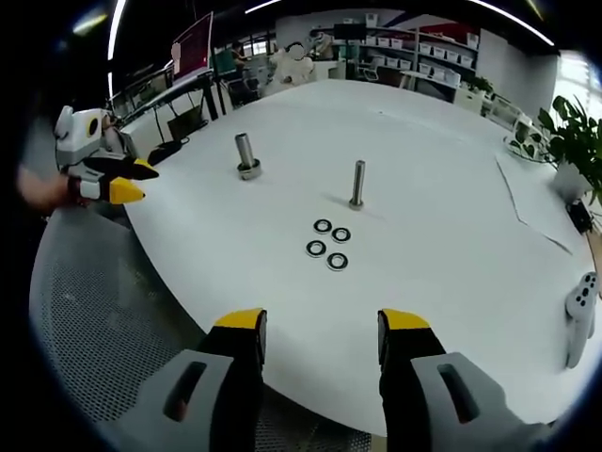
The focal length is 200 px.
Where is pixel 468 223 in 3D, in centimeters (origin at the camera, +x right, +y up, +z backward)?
(19.9, 0.2, -20.1)

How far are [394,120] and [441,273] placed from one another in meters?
0.425

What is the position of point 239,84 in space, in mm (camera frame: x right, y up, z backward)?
(-1298, 2416, -2603)

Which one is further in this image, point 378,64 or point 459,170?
point 378,64

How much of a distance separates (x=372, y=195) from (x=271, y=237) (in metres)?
0.133

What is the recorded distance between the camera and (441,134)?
0.385 m

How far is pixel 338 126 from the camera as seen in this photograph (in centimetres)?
39.9

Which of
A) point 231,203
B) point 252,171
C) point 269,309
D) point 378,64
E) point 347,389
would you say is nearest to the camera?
point 347,389

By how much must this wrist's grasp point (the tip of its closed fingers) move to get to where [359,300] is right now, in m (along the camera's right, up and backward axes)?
(0.027, -0.009, -0.030)

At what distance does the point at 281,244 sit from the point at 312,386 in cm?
13.9

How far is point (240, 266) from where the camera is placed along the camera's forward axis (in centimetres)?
18.6

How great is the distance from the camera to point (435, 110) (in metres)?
0.541

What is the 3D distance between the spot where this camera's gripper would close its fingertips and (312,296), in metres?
0.038

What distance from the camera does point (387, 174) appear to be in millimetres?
270

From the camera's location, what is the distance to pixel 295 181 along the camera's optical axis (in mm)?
271

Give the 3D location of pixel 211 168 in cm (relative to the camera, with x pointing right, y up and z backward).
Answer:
(-19.5, 10.7, -32.6)

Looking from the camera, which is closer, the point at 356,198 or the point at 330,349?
the point at 330,349

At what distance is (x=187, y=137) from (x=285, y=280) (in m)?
0.591

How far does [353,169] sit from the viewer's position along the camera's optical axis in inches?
11.07

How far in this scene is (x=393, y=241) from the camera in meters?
0.194

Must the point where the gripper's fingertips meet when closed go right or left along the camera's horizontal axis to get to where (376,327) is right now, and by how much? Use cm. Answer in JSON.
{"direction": "right", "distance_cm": 3.8}

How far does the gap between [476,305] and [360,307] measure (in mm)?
121

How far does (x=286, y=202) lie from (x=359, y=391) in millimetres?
214

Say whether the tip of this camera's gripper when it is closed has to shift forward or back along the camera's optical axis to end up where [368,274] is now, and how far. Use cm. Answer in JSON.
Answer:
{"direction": "forward", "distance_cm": 4.5}

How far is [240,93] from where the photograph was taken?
8.826ft

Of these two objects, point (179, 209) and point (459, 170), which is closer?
point (179, 209)

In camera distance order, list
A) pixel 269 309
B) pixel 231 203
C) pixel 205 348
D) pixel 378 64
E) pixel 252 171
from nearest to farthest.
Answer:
pixel 205 348
pixel 269 309
pixel 231 203
pixel 252 171
pixel 378 64
